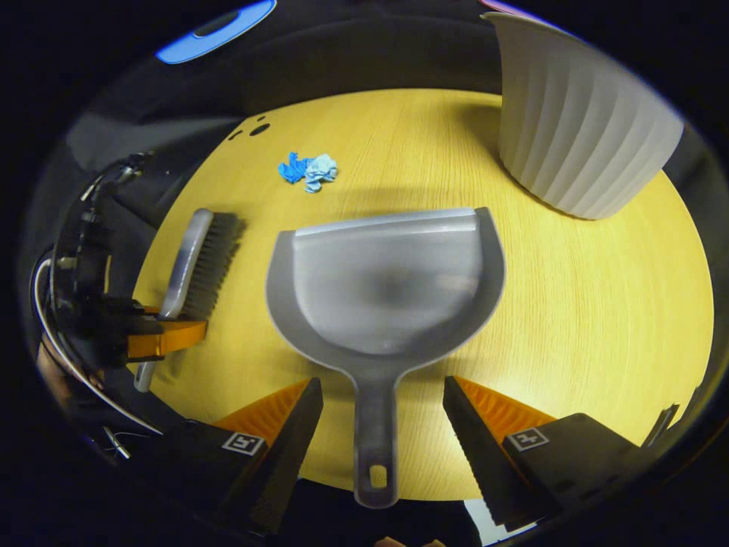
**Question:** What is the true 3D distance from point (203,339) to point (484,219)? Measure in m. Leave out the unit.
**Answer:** 0.338

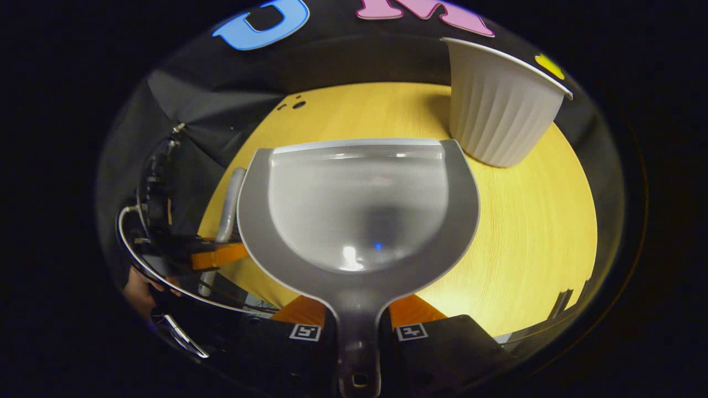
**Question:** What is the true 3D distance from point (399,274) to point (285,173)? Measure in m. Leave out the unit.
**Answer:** 0.144

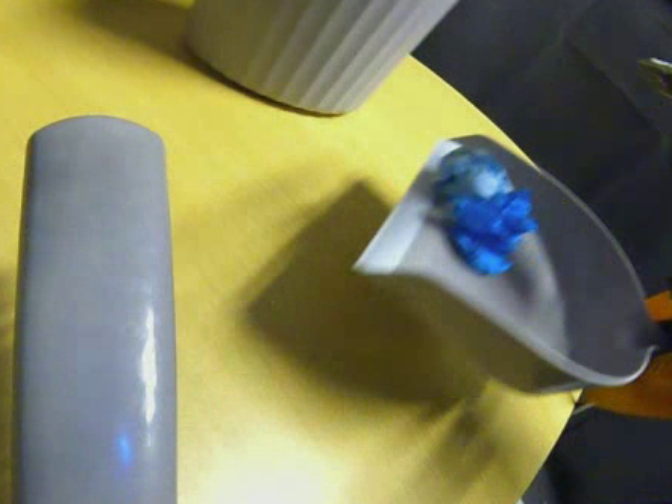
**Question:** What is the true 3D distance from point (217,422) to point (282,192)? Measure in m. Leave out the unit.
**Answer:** 0.168

